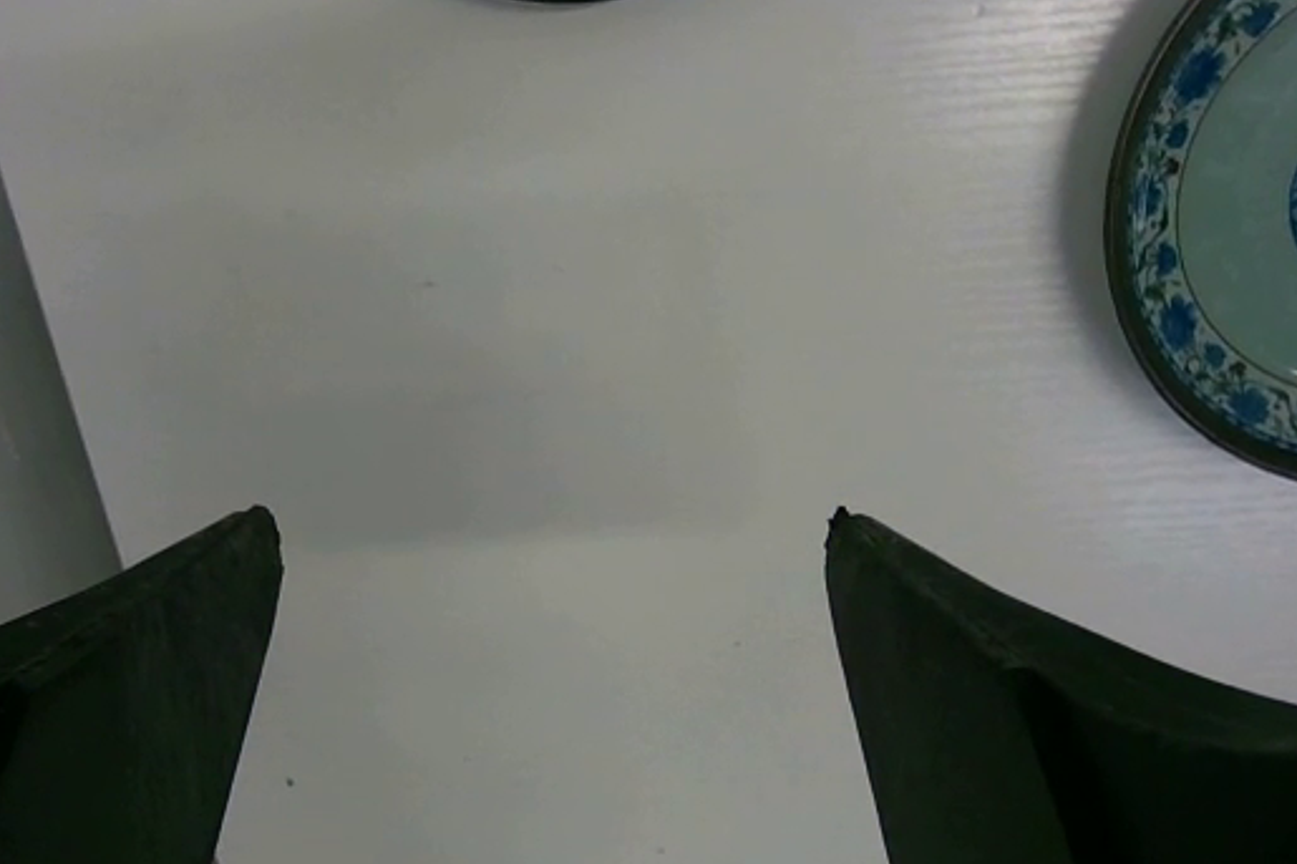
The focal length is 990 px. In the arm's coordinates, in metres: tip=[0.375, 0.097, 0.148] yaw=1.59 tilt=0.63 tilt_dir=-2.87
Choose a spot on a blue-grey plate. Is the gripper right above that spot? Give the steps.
Blue-grey plate: at (1290, 185)
Where the gripper would land: (656, 351)
Offset right in the image ≈ 0.155 m
Offset up in the image ≈ 0.046 m
Image right, in the arm's axes = (cos(yaw), sin(yaw)) = (cos(1.59), sin(1.59)) = (-0.019, 1.000)
Image up, in the arm's axes = (-sin(yaw), cos(yaw)) = (-1.000, -0.019)
Move = offset right × image right + offset up × image up = 0.155 × (-0.019, 1.000) + 0.046 × (-1.000, -0.019) = (-0.049, 0.154) m
Target = tip + move = (0.375, 0.097) + (-0.049, 0.154) = (0.326, 0.251) m
Distance to move = √((-0.049)² + 0.154²) = 0.162 m
Lined up (within 0.02 m)? 0.162 ≥ 0.02, so no
